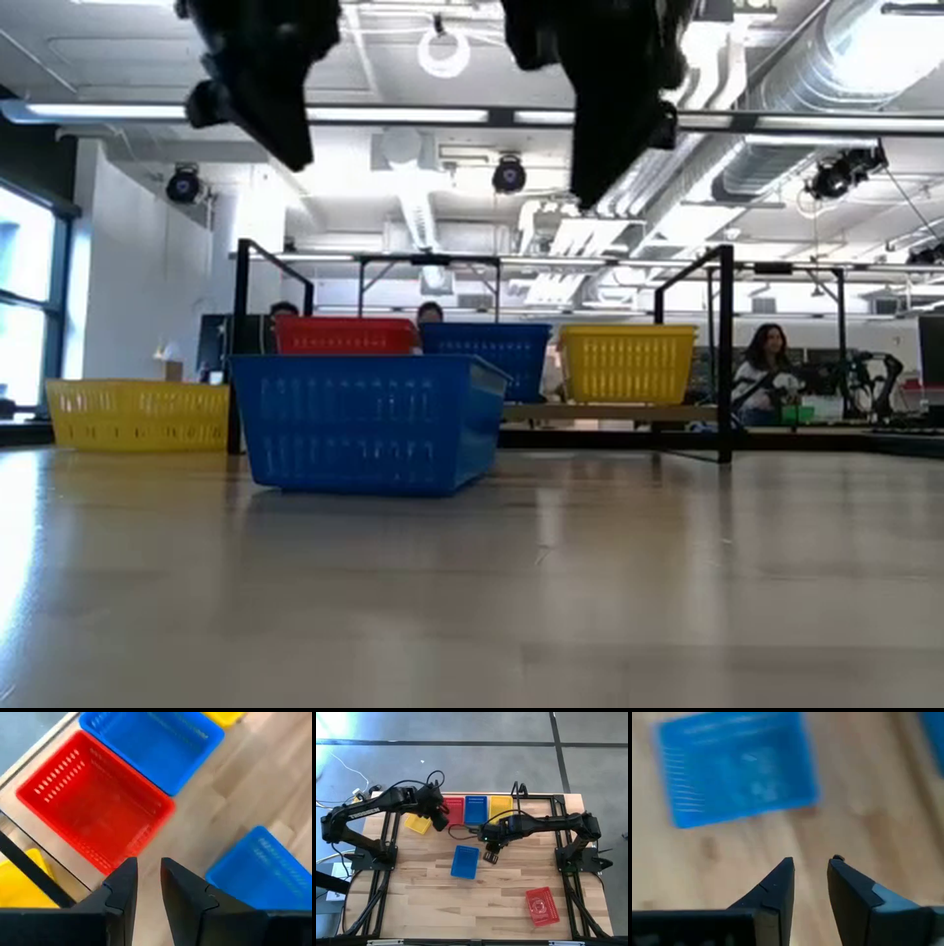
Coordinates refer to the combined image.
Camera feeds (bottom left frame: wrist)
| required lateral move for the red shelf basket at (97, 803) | left |
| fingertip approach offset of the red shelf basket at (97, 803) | 210 millimeters |
